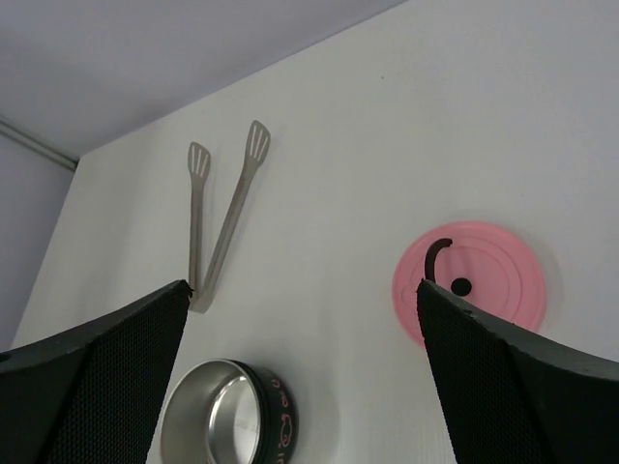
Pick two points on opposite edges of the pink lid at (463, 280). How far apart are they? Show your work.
Real size ≈ 12.0 cm
Edges: (392, 289), (541, 271)
Size in pixels = √((541 − 392)² + (289 − 271)²) = 150 px
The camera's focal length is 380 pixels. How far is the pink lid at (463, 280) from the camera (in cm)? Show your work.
Distance = focal length × real size / size in pixels = 380 × 12.0 / 150 = 30.4 cm
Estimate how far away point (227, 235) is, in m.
0.507
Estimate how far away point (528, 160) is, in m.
0.345
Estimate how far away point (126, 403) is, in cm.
9.8
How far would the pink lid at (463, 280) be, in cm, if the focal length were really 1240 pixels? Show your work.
Distance = focal length × real size / size in pixels = 1240 × 12.0 / 150 = 99.2 cm
